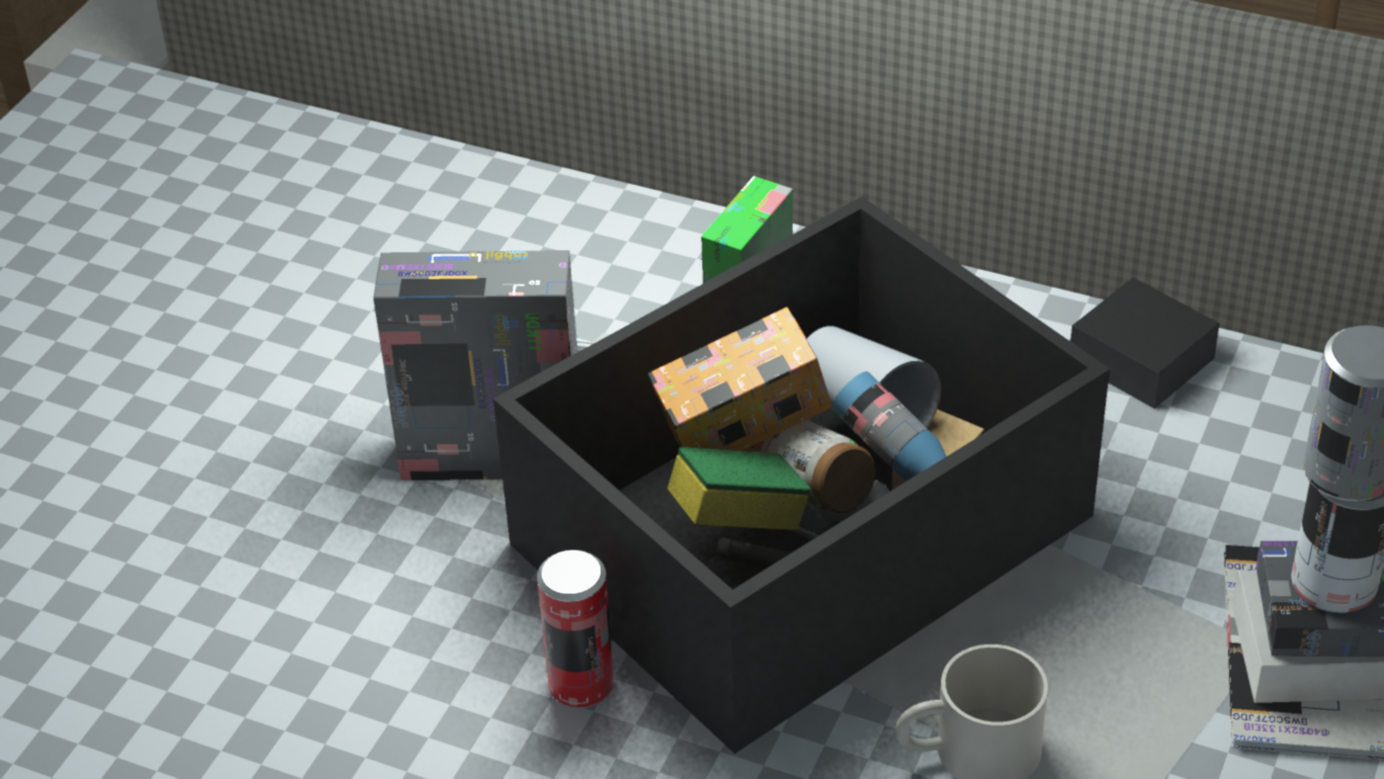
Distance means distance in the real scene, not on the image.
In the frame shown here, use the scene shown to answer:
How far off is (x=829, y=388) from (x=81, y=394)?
69.6cm

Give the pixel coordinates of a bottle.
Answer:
(887, 426)

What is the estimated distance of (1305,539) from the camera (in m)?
1.900

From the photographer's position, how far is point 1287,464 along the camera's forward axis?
2.171m

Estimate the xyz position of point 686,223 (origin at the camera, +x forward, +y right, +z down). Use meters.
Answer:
(2.441, -0.005, -0.162)

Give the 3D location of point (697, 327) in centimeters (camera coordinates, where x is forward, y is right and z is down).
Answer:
(211.7, 0.5, -5.3)

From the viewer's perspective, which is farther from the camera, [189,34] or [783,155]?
[189,34]

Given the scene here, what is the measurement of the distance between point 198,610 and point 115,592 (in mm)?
77

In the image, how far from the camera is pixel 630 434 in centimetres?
213.5

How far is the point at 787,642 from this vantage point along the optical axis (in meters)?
1.915

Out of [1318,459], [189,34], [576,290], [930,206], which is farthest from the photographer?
[189,34]

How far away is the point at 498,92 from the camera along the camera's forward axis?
2.716 metres

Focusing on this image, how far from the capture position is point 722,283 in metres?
2.110

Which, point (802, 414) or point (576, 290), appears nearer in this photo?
point (802, 414)

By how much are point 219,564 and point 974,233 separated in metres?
0.884

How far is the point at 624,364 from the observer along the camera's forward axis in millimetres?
2079

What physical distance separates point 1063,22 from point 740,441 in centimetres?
59.1

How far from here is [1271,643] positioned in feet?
6.349
